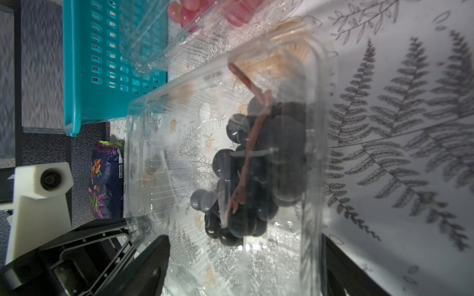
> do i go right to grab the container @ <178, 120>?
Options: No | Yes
No
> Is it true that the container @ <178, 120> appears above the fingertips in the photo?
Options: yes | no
yes
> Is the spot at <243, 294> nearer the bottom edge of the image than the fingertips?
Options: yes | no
yes
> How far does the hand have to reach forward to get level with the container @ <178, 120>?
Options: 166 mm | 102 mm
166 mm
